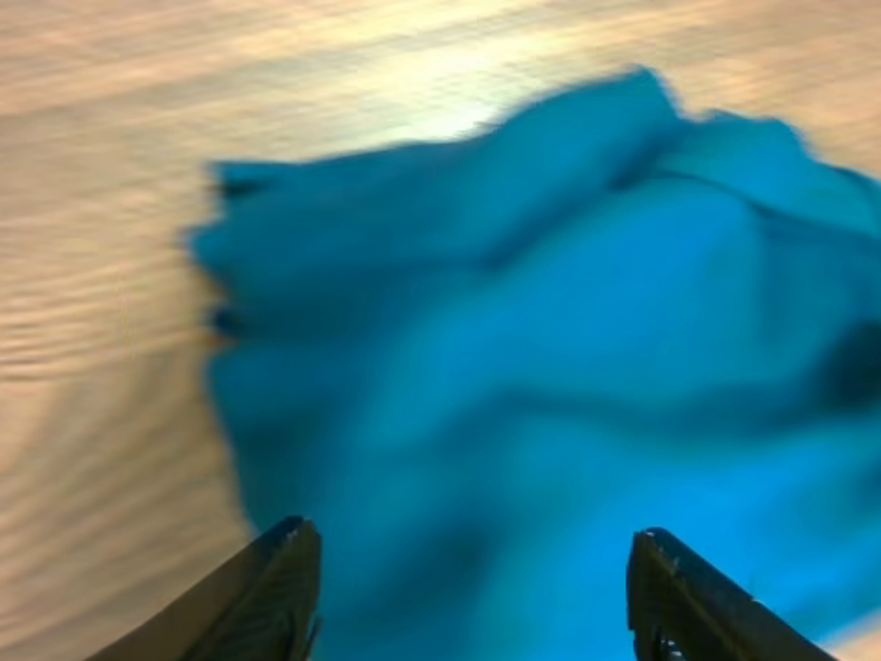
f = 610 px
Q1. is the gripper right of the blue cloth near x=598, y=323
A1. No.

Q2. the depth at the blue cloth? (Unit: mm)
A2. 205

